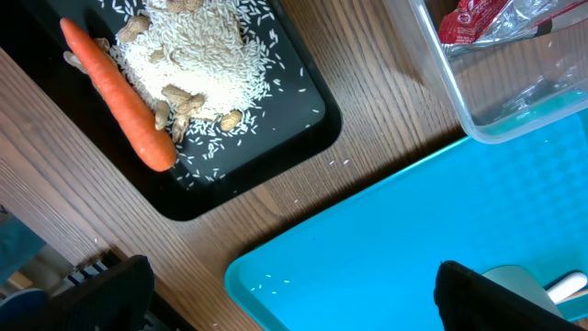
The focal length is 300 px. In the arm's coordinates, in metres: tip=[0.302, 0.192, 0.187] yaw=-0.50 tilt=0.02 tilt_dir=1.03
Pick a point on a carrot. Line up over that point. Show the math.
Carrot: at (152, 143)
Going straight down, the gripper lands at: (294, 112)
Gap right in the picture ≈ -0.122 m
Gap up in the picture ≈ -0.022 m
Picture right, in the arm's axes = (cos(yaw), sin(yaw)) = (cos(-0.50), sin(-0.50)) = (0.878, -0.479)
Picture up, in the arm's axes = (-sin(yaw), cos(yaw)) = (0.479, 0.878)
Move = gap right × picture right + gap up × picture up = -0.122 × (0.878, -0.479) + (-0.022) × (0.479, 0.878) = (-0.118, 0.039) m
New position = tip + move = (0.302, 0.192) + (-0.118, 0.039) = (0.184, 0.231) m
Distance to move = √((-0.118)² + 0.039²) = 0.124 m
Already lined up (within 0.02 m)? 0.124 ≥ 0.02, so no
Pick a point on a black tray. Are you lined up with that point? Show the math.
Black tray: at (297, 131)
Going straight down, the gripper lands at: (294, 112)
Gap right in the picture ≈ 0.002 m
Gap up in the picture ≈ -0.019 m
Picture right, in the arm's axes = (cos(yaw), sin(yaw)) = (cos(-0.50), sin(-0.50)) = (0.878, -0.479)
Picture up, in the arm's axes = (-sin(yaw), cos(yaw)) = (0.479, 0.878)
Move = gap right × picture right + gap up × picture up = 0.002 × (0.878, -0.479) + (-0.019) × (0.479, 0.878) = (-0.007, -0.018) m
New position = tip + move = (0.302, 0.192) + (-0.007, -0.018) = (0.295, 0.174) m
Distance to move = √((-0.007)² + (-0.018)²) = 0.019 m
Lined up (within 0.02 m)? 0.019 < 0.02, so yes
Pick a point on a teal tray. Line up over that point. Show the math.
Teal tray: at (482, 207)
Going straight down, the gripper lands at: (294, 112)
Gap right in the picture ≈ 0.199 m
Gap up in the picture ≈ -0.100 m
Picture right, in the arm's axes = (cos(yaw), sin(yaw)) = (cos(-0.50), sin(-0.50)) = (0.878, -0.479)
Picture up, in the arm's axes = (-sin(yaw), cos(yaw)) = (0.479, 0.878)
Move = gap right × picture right + gap up × picture up = 0.199 × (0.878, -0.479) + (-0.100) × (0.479, 0.878) = (0.127, -0.183) m
New position = tip + move = (0.302, 0.192) + (0.127, -0.183) = (0.429, 0.009) m
Distance to move = √(0.127² + (-0.183)²) = 0.223 m
Already lined up (within 0.02 m)? 0.223 ≥ 0.02, so no
